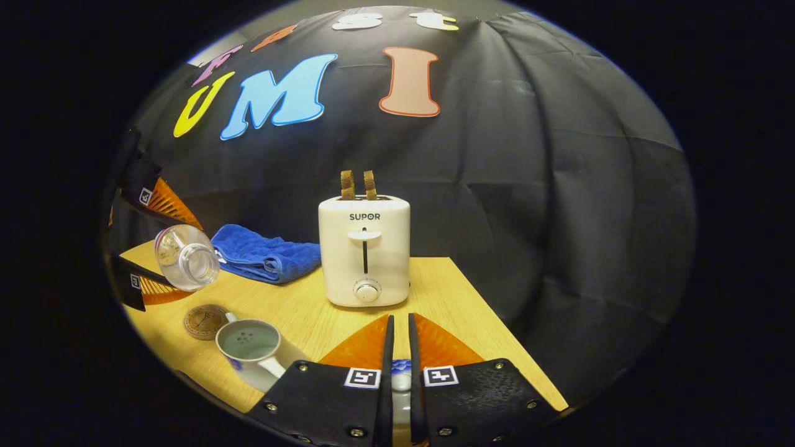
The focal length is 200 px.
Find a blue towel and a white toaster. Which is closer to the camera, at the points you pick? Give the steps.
Blue towel: pixel (266, 259), depth ≈ 30.8 cm
White toaster: pixel (365, 225), depth ≈ 23.0 cm
Comparison: 23.0 < 30.8
Closer: white toaster
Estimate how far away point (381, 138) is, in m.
0.43
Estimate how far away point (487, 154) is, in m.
0.42
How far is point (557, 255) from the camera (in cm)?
30.6
